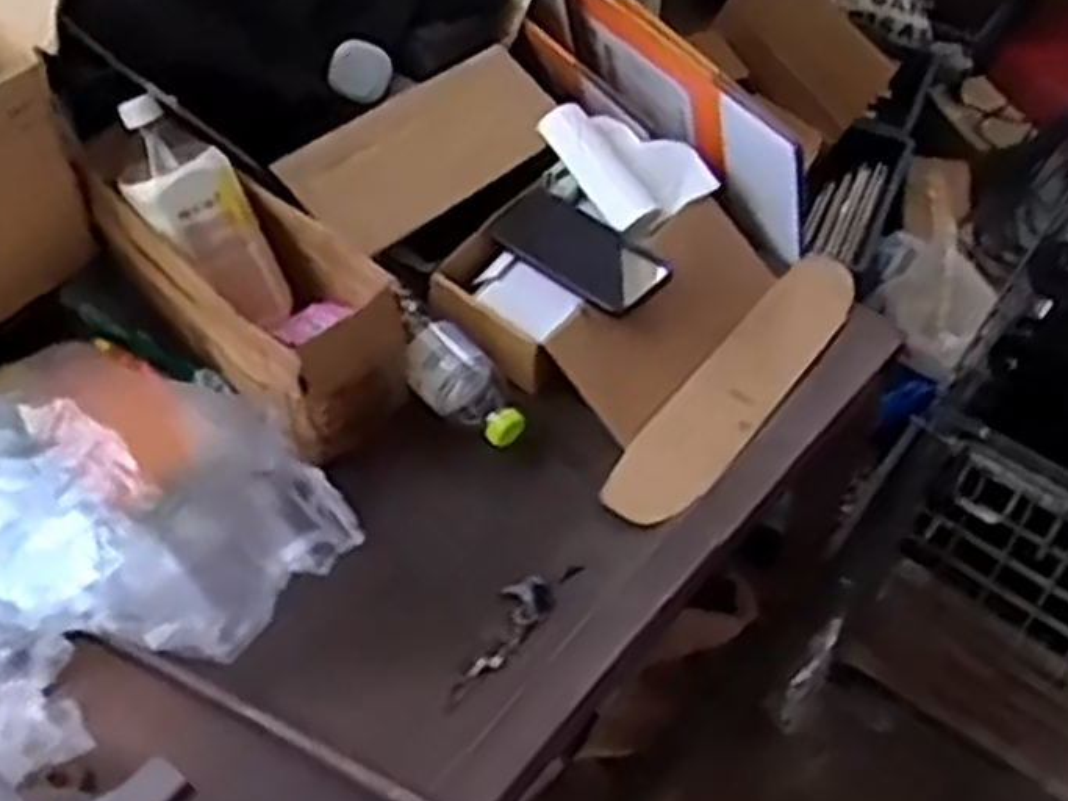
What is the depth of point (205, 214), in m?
0.920
